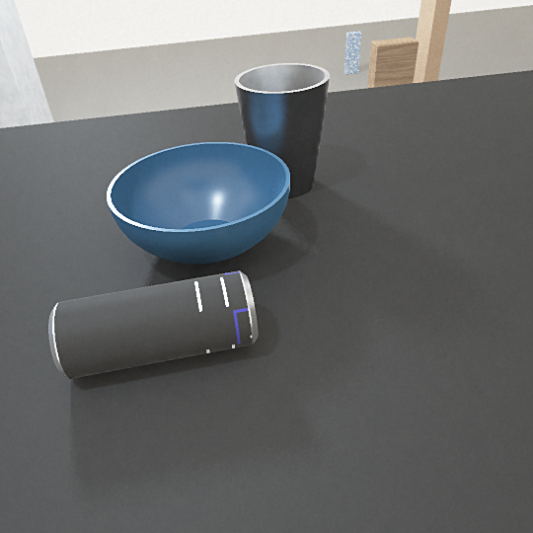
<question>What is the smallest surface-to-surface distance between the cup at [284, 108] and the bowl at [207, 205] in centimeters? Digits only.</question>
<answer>1</answer>
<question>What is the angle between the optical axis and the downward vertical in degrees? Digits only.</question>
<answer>52</answer>
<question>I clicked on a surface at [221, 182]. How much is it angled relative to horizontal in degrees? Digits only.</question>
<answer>52</answer>
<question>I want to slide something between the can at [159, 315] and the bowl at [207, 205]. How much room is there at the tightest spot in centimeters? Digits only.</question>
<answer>3</answer>
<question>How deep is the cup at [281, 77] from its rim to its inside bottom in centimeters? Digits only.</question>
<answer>11</answer>
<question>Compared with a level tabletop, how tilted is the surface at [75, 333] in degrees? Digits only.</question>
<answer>40</answer>
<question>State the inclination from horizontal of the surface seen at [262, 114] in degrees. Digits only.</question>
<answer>84</answer>
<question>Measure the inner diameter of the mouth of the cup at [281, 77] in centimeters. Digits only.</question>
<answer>8</answer>
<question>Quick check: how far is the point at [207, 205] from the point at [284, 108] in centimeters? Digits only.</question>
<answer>12</answer>
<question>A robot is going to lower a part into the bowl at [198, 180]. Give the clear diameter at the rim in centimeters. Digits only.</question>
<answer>15</answer>
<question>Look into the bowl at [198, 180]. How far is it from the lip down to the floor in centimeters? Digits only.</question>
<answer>6</answer>
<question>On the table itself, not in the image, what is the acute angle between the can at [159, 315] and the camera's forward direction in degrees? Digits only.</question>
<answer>79</answer>
